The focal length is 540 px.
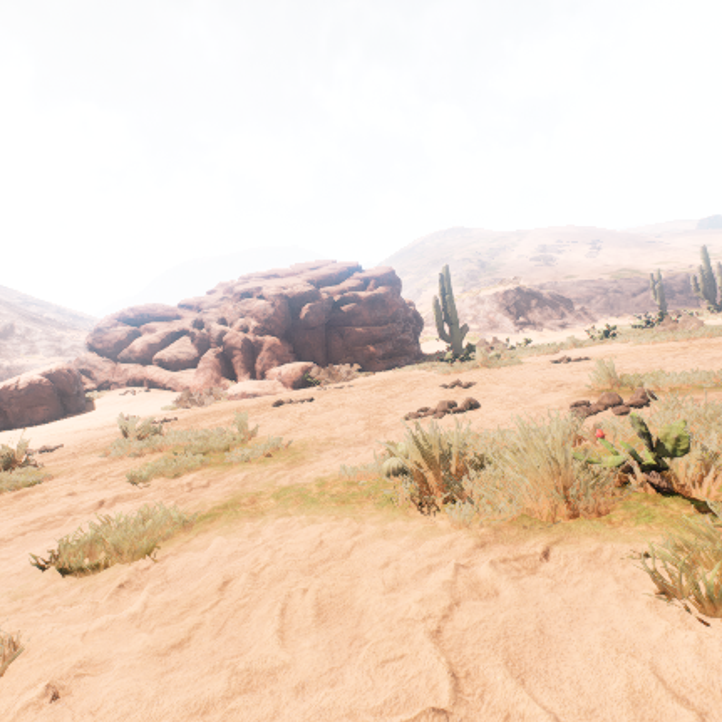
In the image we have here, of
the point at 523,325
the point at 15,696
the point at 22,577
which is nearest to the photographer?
the point at 15,696

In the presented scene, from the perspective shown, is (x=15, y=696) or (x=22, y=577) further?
(x=22, y=577)

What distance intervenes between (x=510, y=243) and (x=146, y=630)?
77638 mm

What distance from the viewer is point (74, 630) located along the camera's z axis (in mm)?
1795

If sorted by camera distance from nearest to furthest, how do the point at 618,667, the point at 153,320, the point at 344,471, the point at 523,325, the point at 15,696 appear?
1. the point at 618,667
2. the point at 15,696
3. the point at 344,471
4. the point at 153,320
5. the point at 523,325

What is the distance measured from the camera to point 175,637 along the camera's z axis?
168cm

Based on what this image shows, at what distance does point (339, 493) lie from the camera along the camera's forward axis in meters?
3.16

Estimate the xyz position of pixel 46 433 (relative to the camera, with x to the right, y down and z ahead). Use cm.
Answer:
(-651, 146, 1092)

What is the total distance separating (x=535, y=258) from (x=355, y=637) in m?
71.3

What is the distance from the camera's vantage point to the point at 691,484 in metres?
2.34

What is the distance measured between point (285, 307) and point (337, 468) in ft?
42.4

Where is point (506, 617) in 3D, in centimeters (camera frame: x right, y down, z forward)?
(40, 70, 156)

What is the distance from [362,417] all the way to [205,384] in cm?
1061

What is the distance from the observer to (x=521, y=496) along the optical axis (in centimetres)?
233

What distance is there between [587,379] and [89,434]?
7.77m

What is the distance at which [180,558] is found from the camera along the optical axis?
2.42 metres

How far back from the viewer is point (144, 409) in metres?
13.4

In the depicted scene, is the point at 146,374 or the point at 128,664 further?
the point at 146,374

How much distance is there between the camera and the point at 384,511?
2682 mm

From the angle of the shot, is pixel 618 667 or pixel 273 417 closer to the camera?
pixel 618 667

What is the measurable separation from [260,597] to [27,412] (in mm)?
13488

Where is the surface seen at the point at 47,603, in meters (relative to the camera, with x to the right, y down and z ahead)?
(-1.20, 0.92, 2.07)

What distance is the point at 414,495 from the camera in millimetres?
2716
